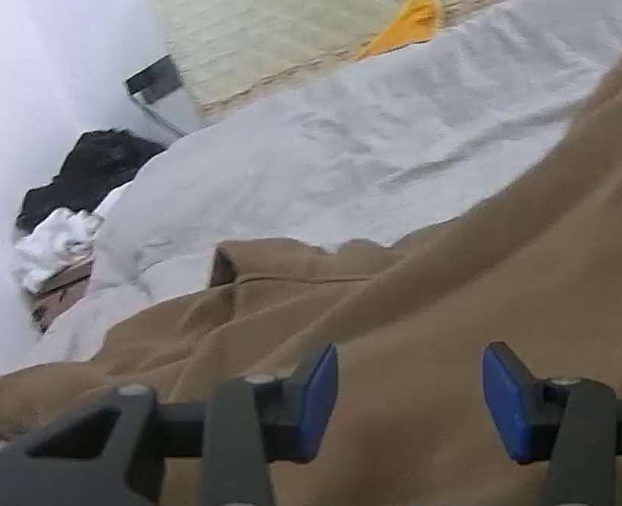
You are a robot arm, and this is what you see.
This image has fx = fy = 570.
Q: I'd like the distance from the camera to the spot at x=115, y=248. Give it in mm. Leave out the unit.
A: 948
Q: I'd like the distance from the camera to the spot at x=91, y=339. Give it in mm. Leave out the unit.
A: 783
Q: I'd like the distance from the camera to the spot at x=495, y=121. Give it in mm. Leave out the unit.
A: 657
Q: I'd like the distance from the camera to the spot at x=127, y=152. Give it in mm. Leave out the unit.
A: 1416
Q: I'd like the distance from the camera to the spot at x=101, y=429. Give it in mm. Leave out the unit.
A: 86
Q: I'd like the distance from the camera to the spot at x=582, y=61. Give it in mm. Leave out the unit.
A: 611
